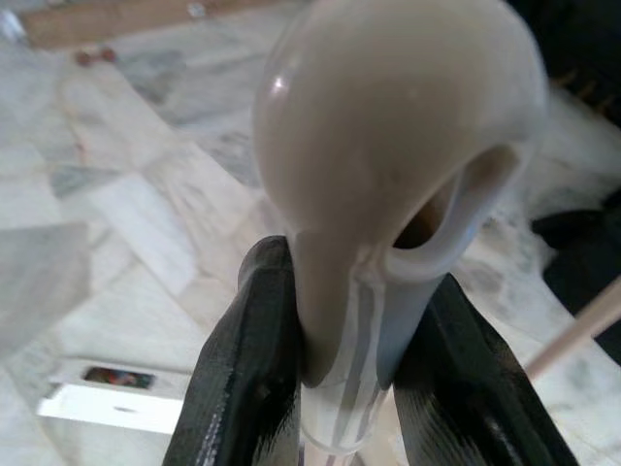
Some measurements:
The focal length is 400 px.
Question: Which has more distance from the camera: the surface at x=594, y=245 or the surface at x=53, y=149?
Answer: surface at x=53, y=149

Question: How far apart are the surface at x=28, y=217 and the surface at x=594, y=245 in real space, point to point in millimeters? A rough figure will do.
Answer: 1230

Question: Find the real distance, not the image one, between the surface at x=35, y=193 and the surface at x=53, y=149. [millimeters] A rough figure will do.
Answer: 136

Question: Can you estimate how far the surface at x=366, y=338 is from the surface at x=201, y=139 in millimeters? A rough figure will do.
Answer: 1074

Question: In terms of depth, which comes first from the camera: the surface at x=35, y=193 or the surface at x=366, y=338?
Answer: surface at x=366, y=338

